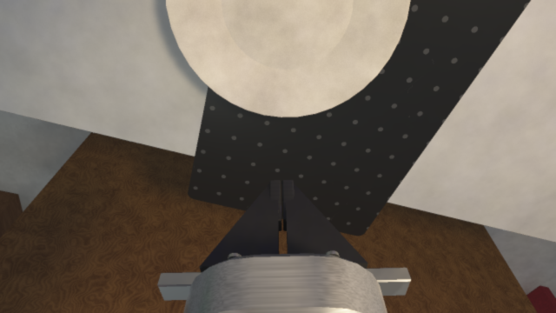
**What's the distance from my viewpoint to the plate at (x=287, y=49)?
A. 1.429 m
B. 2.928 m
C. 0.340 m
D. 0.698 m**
C

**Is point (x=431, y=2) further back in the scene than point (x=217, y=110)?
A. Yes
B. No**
B

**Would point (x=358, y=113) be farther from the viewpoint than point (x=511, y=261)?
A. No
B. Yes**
A

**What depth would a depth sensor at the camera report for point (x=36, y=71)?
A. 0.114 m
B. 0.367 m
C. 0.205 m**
B

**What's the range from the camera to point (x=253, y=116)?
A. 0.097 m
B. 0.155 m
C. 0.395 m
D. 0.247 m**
C

